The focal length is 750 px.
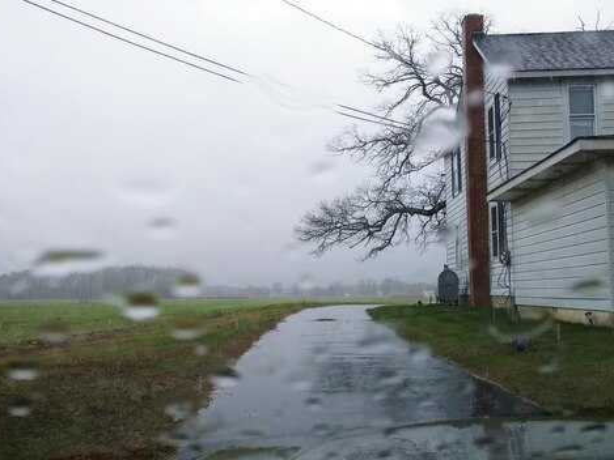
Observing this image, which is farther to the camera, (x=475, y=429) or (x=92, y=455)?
(x=92, y=455)

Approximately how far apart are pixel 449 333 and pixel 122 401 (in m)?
8.40

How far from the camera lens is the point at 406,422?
749cm

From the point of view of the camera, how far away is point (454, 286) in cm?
2361

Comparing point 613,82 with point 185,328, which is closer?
point 185,328

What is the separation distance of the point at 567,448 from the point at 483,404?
3.81m

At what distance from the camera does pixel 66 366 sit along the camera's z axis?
12.1 meters

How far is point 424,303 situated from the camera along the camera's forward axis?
29474mm

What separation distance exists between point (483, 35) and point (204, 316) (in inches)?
450

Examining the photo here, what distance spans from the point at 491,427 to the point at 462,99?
19543mm

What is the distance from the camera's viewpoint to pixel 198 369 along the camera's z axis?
39.9 ft

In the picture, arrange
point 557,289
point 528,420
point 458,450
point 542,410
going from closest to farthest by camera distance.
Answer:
point 458,450, point 528,420, point 542,410, point 557,289

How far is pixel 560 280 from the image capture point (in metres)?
15.8

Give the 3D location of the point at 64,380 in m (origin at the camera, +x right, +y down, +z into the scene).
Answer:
(-3.45, 2.15, 10.58)

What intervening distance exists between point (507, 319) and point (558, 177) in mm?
3615

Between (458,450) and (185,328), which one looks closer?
(458,450)

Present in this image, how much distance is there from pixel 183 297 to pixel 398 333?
361 inches

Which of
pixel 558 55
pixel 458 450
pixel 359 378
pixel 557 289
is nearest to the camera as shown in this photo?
pixel 458 450

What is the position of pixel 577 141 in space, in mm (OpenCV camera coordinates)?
(4646, -1515, 12933)

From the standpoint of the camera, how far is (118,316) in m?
17.6

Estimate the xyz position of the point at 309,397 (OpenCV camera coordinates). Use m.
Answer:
(0.03, 2.06, 9.17)

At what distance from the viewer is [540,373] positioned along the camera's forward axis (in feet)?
32.7

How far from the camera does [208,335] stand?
17956 mm
